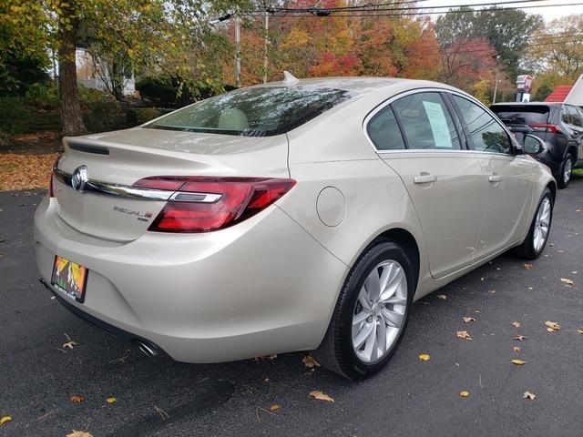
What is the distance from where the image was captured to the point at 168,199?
73.9 inches

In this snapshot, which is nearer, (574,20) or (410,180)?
(410,180)

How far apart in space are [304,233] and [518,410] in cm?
139

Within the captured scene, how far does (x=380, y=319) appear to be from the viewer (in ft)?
8.33

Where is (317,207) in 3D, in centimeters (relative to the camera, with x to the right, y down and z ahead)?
(11, -5, 206)

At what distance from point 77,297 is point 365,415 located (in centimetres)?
145

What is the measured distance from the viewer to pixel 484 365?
2.70 meters

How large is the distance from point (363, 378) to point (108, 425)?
125 centimetres

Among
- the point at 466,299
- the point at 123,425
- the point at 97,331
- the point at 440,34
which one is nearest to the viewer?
the point at 123,425

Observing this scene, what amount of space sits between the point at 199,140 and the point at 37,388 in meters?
1.49

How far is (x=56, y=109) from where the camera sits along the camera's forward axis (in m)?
16.0

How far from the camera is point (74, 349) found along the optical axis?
276 centimetres

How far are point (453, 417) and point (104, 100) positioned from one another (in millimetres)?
16470

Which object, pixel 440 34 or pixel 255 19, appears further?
pixel 440 34

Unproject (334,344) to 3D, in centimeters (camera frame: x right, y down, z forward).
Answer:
(21, 61, 226)

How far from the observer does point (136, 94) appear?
25531 mm

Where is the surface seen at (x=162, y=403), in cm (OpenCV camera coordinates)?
(-63, 90, 228)

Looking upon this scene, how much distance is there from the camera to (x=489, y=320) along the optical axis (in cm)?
331

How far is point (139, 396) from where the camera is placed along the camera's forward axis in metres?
2.33

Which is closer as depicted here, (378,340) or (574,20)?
(378,340)

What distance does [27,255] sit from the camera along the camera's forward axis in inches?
171

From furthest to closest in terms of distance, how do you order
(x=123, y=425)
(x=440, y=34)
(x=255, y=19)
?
(x=440, y=34), (x=255, y=19), (x=123, y=425)

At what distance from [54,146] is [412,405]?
501 inches
